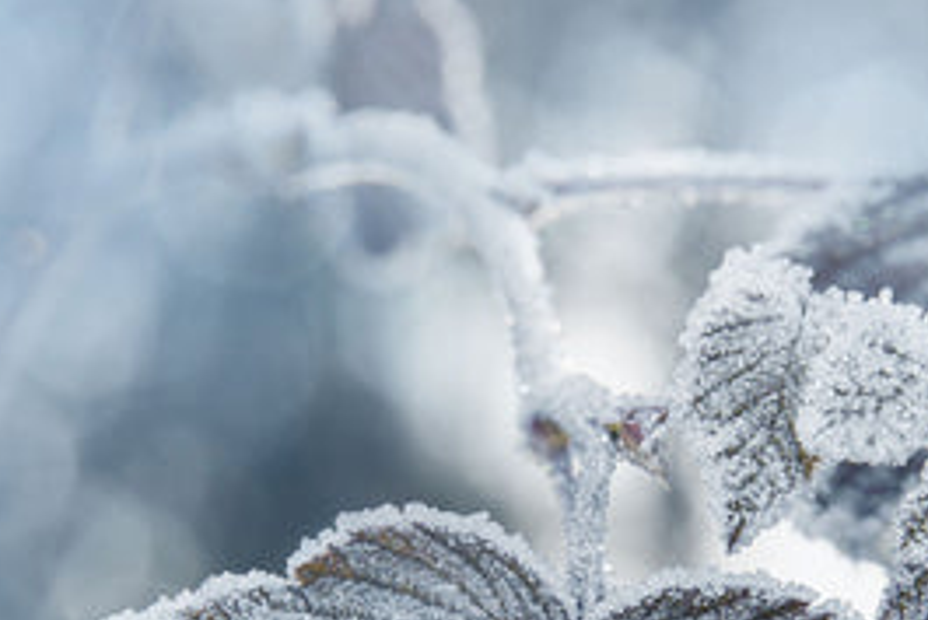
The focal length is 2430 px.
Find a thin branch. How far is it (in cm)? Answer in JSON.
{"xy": [656, 183], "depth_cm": 24.7}
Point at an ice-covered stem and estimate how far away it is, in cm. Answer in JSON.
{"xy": [583, 513], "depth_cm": 20.9}
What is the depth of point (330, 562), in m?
0.21
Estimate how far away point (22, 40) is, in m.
0.34
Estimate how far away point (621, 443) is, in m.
0.20
